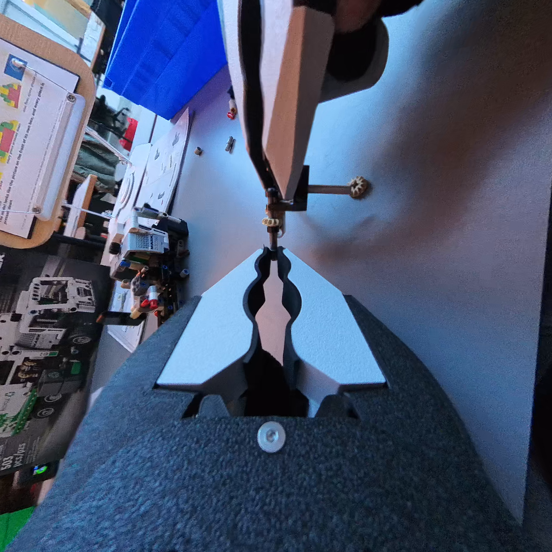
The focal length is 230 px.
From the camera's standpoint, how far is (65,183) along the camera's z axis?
40.1 centimetres

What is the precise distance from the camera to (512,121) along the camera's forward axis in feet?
0.329

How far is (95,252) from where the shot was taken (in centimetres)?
124.5

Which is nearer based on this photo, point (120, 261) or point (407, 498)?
point (407, 498)

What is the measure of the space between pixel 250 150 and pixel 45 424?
1.866ft

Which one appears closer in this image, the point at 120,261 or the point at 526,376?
the point at 526,376

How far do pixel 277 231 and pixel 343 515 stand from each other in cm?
12.2

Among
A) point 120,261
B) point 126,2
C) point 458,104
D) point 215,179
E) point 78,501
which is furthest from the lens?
point 126,2

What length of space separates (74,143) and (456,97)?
0.530 meters

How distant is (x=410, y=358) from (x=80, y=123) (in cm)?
56.6

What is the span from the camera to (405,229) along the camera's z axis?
0.120 m

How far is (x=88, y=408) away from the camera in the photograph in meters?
0.439

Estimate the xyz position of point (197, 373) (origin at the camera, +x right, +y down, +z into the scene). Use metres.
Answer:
(-0.023, 0.028, 0.066)

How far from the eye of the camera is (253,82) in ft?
0.361

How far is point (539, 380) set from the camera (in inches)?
3.23

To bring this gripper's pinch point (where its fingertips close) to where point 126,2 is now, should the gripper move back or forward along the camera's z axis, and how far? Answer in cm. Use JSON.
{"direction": "forward", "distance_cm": 23.6}

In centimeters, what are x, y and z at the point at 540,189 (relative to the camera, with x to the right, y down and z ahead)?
(10.3, -3.4, 9.0)

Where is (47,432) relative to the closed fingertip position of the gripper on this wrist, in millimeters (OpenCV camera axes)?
(-392, 282, 244)

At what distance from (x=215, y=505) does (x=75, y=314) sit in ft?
1.796

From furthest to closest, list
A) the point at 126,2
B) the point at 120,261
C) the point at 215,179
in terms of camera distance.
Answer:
the point at 126,2
the point at 215,179
the point at 120,261

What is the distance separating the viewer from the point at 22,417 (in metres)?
0.378

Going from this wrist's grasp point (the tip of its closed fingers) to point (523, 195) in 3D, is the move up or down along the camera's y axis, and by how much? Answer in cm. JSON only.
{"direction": "up", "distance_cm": 1.8}

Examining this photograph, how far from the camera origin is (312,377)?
68 millimetres

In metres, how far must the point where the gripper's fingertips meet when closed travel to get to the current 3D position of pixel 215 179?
0.170

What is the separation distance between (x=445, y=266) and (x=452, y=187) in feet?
0.126

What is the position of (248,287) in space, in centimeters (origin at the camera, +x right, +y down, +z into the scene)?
(-1.2, 0.5, 10.0)
